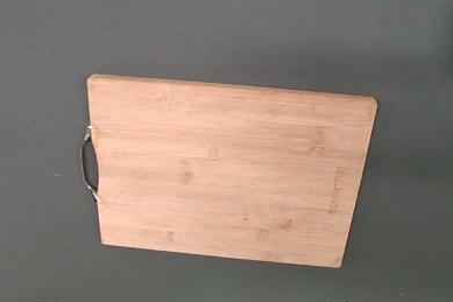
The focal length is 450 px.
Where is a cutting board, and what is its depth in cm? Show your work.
Location: (236, 171)
Opposite edges: (97, 159), (359, 183)
Size in pixels = sqrt((359 - 97)^2 + (183 - 159)^2) = 263 px
True size: about 32.5 cm
Distance from the camera = focal length * true size / size in pixels = 450 * 32.5 / 263 = 55.6 cm
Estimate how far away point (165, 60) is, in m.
0.512
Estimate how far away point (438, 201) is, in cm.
56.6
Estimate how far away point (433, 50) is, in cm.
48.4
